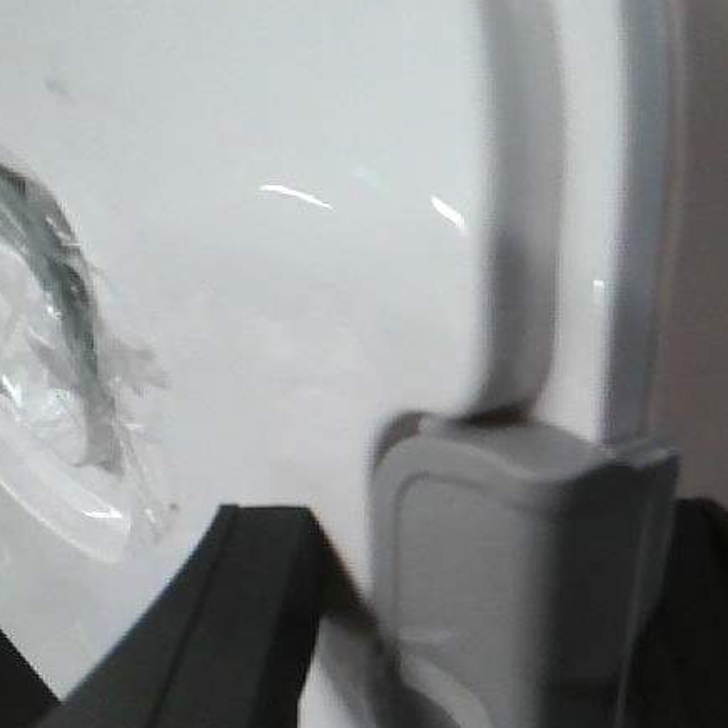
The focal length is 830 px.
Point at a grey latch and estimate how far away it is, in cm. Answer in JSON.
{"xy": [525, 535], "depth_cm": 7.8}
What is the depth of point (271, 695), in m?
0.07
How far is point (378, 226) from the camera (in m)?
0.09
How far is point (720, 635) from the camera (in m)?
0.08
